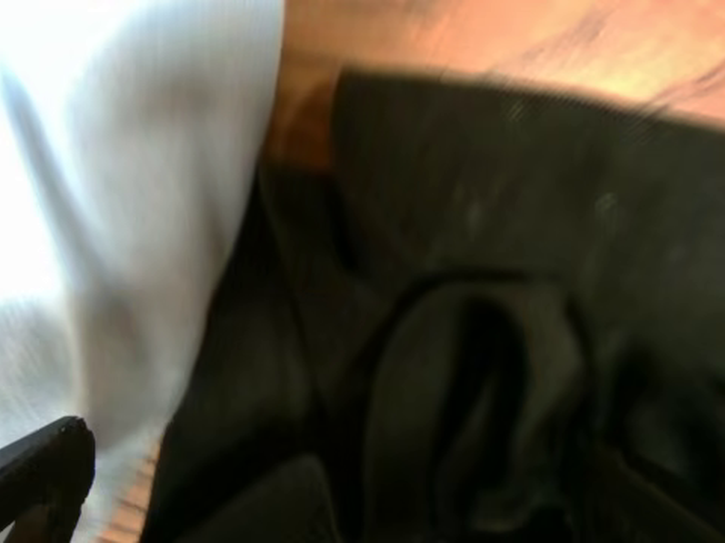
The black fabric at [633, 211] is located 3.2 in from the end effector's fingertips.
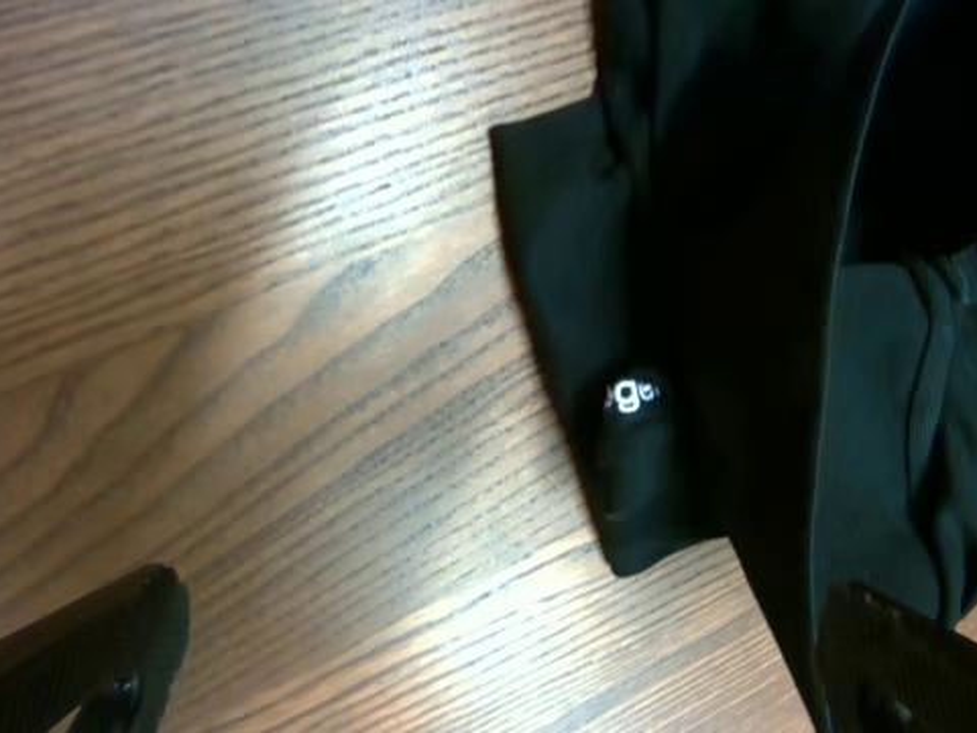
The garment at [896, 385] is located 8.8 in from the end effector's fingertips.
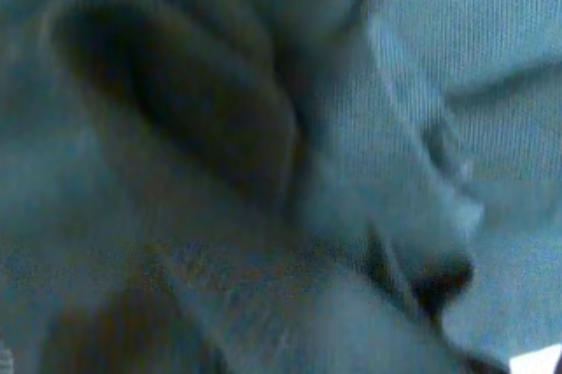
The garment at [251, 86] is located 2.3 in from the end effector's fingertips.
